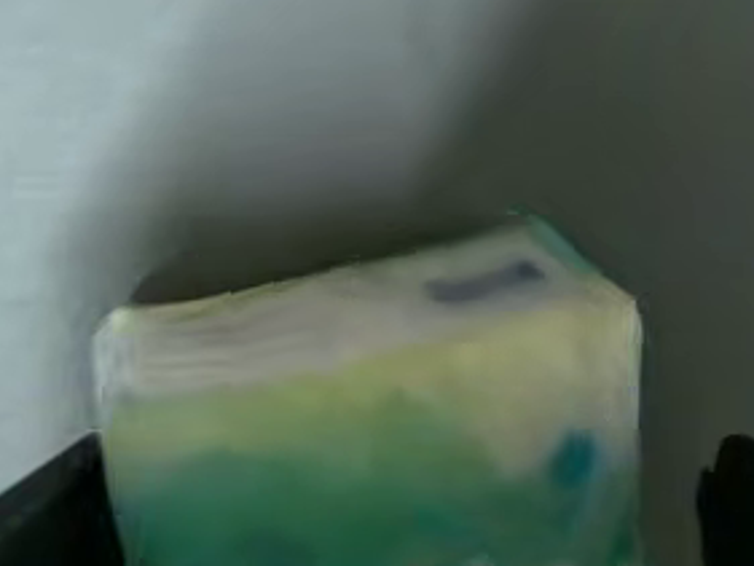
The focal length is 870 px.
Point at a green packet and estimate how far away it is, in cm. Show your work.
Pixel: (368, 414)
Opposite edges: (104, 451), (633, 443)
Size in pixels = sqrt((633 - 104)^2 + (451 - 443)^2) = 529 px
True size: about 4.8 cm
Distance = focal length * true size / size in pixels = 870 * 4.8 / 529 = 7.9 cm
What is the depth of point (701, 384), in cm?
11.9
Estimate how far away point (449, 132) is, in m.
0.103
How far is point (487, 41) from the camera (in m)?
0.102
